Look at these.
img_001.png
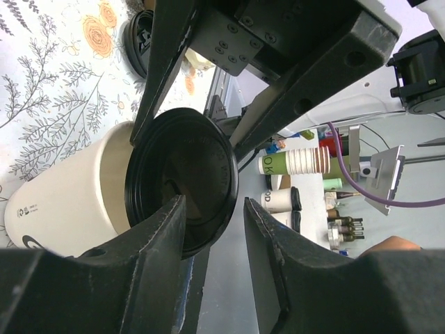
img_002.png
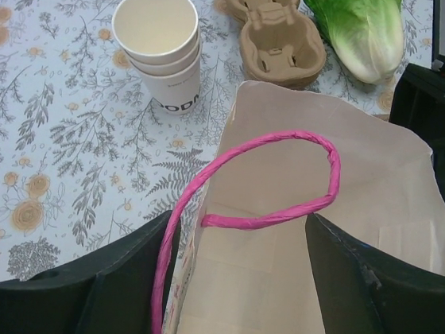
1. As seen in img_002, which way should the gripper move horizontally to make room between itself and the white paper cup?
Right
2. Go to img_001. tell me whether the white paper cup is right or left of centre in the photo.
Left
